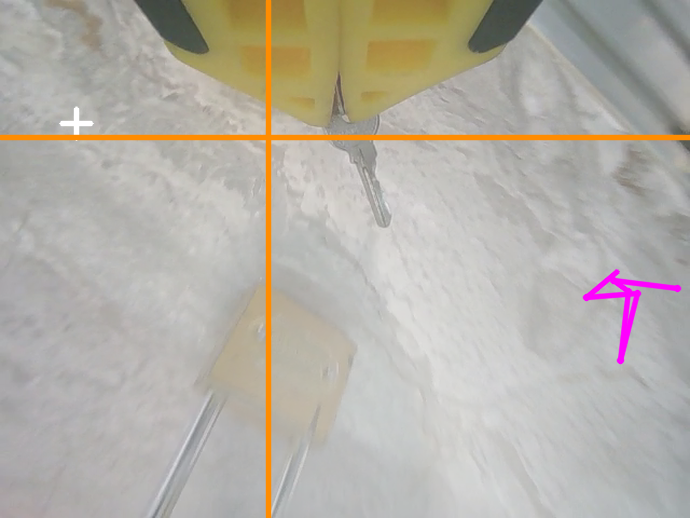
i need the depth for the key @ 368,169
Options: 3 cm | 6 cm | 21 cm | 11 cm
11 cm
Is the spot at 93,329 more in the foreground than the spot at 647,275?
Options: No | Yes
Yes
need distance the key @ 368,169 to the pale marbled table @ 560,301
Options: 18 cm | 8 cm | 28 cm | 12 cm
8 cm
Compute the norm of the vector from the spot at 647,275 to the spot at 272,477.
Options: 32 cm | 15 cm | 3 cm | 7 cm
15 cm
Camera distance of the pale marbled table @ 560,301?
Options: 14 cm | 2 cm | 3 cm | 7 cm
14 cm
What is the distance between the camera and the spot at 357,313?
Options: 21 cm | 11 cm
11 cm
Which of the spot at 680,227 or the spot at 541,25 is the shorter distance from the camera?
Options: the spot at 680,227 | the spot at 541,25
the spot at 541,25
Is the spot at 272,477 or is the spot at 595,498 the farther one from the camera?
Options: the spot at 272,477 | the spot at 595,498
the spot at 595,498
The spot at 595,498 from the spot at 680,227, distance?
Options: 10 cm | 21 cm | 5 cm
10 cm
